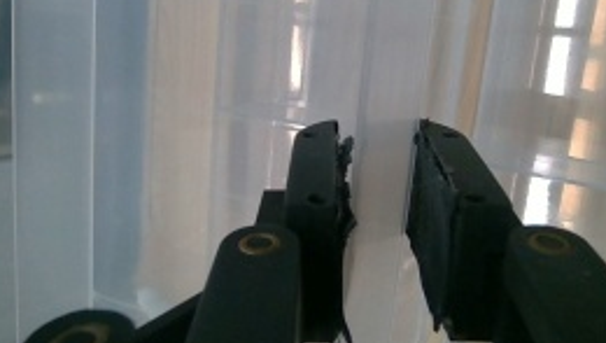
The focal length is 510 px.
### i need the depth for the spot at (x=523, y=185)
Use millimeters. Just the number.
254

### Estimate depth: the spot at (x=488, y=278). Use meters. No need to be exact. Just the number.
0.08

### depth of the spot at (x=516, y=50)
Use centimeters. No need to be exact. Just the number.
25

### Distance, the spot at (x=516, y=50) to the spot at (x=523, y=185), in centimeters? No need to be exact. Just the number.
7

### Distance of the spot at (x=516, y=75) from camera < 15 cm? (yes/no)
No.

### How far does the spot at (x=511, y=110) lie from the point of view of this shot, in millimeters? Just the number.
252

